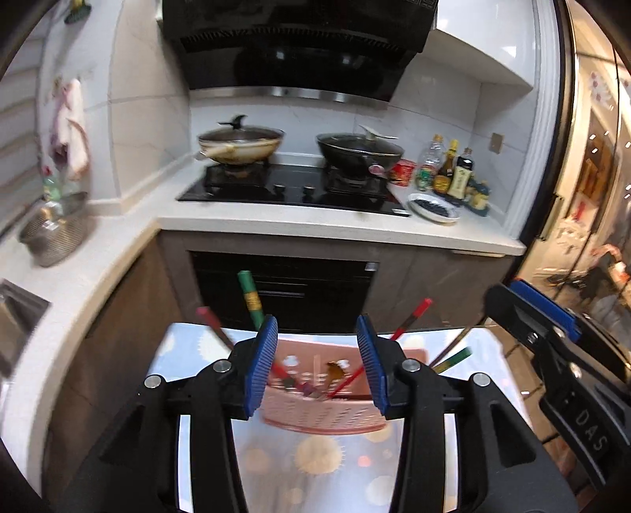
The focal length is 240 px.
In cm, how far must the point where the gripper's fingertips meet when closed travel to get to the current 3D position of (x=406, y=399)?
7.5

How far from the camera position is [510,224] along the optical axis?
0.771 metres

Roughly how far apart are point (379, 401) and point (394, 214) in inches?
28.80

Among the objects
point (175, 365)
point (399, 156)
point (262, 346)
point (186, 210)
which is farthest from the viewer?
point (399, 156)

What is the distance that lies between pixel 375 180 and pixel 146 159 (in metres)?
0.843

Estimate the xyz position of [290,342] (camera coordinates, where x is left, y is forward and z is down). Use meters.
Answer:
(0.027, 0.242, 0.091)

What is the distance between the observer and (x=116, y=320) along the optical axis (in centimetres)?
41.6

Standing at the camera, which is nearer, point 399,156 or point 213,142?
point 213,142

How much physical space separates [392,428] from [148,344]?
0.672 metres

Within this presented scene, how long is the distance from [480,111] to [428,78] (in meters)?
0.341

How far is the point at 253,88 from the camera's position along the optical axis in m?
0.825

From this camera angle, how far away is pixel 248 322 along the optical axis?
872mm

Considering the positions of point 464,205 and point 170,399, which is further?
point 464,205

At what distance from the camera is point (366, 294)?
81.2cm

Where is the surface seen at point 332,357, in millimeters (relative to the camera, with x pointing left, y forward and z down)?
(-19, 254, 113)

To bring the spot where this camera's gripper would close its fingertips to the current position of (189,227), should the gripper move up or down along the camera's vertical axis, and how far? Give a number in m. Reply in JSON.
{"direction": "up", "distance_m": 0.114}

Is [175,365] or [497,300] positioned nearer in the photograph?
[497,300]

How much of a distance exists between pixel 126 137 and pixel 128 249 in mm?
372

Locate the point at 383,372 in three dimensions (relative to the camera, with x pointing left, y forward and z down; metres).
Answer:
(-0.023, 0.073, 0.039)

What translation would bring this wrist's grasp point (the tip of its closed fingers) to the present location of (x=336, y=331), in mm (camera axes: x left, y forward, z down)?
(-81, 792, 261)

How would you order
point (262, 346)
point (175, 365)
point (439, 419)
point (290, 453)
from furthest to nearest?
point (175, 365)
point (290, 453)
point (262, 346)
point (439, 419)

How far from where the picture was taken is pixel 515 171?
0.724 metres

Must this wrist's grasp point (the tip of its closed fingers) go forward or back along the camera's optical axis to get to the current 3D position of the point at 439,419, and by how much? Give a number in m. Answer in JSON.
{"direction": "back", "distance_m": 0.082}

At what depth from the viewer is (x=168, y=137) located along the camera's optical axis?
0.763 metres

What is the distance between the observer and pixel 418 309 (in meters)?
0.217

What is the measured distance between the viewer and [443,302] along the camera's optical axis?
864mm

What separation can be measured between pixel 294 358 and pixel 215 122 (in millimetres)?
1104
